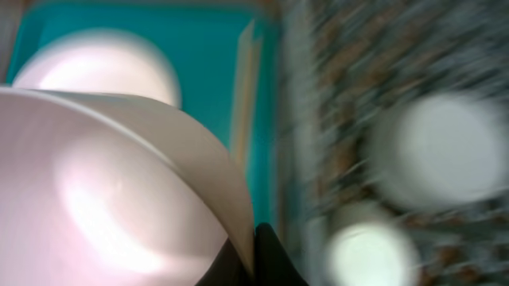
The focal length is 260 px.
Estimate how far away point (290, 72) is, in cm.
32.7
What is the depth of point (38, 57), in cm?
31.6
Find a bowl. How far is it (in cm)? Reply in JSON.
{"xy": [441, 151], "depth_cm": 22.0}
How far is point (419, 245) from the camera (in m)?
0.282
